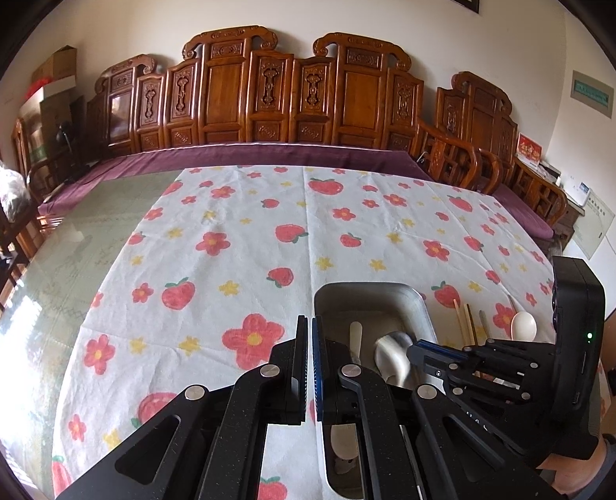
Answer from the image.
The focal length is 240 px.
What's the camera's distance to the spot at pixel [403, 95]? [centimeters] 102.9 cm
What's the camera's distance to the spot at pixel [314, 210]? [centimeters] 45.3 cm
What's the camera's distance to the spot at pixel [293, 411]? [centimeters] 6.3 cm
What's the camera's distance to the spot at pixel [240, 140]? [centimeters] 113.8 cm
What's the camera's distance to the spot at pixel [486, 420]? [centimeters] 7.6 cm
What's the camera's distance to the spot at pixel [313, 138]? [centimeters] 115.3 cm
